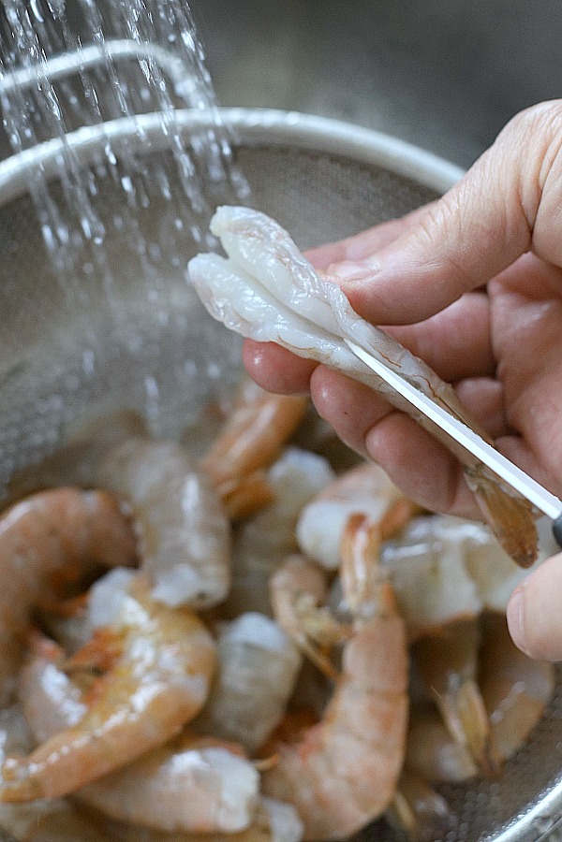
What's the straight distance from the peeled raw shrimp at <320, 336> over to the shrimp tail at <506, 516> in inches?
2.6 inches
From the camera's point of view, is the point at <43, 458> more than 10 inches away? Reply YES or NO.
YES
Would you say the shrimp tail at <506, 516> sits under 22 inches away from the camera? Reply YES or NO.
YES
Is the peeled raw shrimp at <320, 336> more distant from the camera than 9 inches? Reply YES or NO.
YES
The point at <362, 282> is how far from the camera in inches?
12.3 inches
